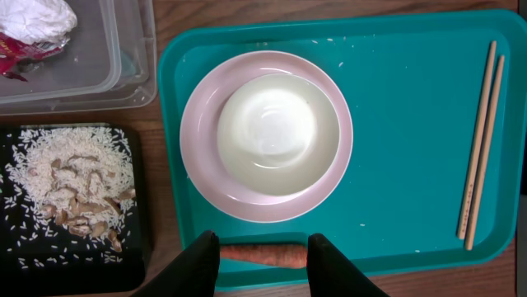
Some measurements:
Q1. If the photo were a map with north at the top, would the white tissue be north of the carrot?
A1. yes

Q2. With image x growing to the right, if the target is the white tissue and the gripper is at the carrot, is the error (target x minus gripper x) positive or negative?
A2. negative

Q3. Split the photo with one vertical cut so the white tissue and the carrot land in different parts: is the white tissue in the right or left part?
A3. left

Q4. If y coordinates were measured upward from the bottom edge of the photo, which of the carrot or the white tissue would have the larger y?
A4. the white tissue

